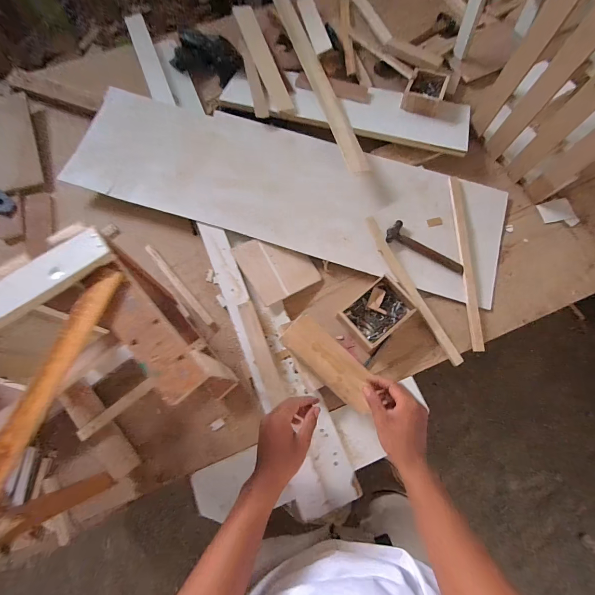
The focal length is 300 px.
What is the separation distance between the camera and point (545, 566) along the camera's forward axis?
3.753 ft

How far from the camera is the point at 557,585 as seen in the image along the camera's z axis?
1.12 m

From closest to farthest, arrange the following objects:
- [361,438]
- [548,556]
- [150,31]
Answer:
[361,438], [150,31], [548,556]

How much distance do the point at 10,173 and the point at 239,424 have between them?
2.747ft

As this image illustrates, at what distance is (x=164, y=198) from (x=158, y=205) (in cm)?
2.3

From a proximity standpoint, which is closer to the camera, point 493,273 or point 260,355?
point 260,355

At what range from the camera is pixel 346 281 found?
0.70m

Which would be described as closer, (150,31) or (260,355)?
(260,355)

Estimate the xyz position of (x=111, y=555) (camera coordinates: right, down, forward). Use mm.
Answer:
(-761, 1057, 1235)

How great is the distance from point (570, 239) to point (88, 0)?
260.7 centimetres

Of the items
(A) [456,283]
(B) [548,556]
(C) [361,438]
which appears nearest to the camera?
(C) [361,438]

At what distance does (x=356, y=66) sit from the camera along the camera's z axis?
2.842 ft

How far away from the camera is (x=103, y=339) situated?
37.7 centimetres

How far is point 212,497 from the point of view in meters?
0.59

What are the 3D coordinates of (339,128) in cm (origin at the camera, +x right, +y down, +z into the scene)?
(10.3, -41.7, 74.7)

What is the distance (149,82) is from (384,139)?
2.133 feet

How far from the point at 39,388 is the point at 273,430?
11.42 inches

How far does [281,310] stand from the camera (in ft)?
2.20

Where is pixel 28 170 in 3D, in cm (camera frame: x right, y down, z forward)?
(-68.0, -32.0, 76.2)

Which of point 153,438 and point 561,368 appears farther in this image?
point 561,368

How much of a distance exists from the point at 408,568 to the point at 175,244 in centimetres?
74.3

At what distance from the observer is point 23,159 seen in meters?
0.77

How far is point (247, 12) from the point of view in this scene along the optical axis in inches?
34.51
